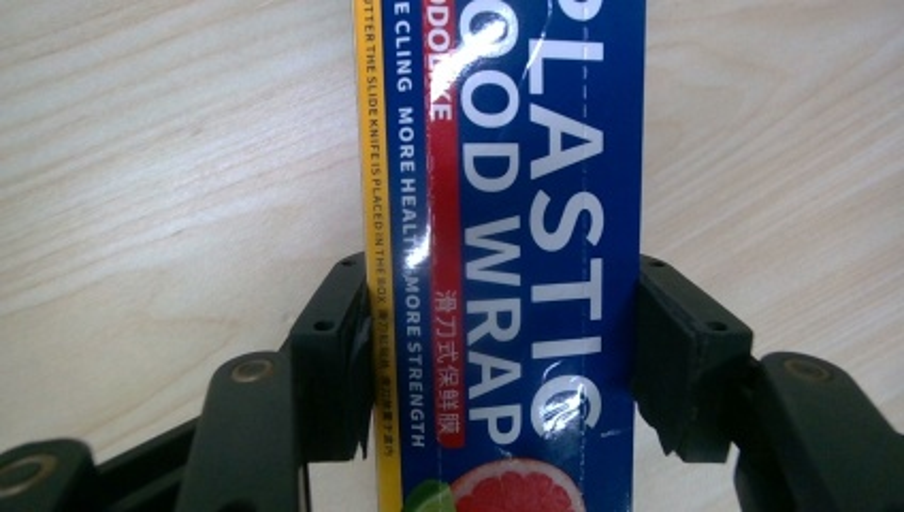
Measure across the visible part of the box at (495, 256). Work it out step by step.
Real size ≈ 5.0 cm
Opposite edges: (367, 256), (638, 256)
Apparent size = 638 - 367 = 271 px
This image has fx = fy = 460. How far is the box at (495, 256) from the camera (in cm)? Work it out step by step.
Distance = focal length × real size / apparent size = 460 × 5.0 / 271 = 8.5 cm
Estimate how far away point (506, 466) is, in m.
0.086
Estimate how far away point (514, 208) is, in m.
0.082
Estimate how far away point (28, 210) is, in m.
0.116
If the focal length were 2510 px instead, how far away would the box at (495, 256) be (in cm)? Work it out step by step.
Distance = focal length × real size / apparent size = 2510 × 5.0 / 271 = 46.3 cm
